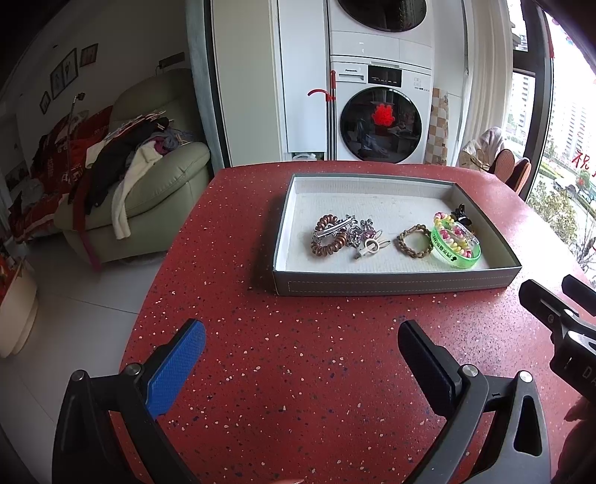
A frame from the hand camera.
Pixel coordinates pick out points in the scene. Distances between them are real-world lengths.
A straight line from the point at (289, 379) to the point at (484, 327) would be 8 inches long.
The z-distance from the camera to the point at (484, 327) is 7 inches.
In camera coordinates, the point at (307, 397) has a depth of 6 inches.
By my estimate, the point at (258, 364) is 7 inches from the camera.
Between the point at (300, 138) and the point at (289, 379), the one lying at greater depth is the point at (300, 138).
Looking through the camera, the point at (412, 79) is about 35 inches away.
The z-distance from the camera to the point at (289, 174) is 17 inches.
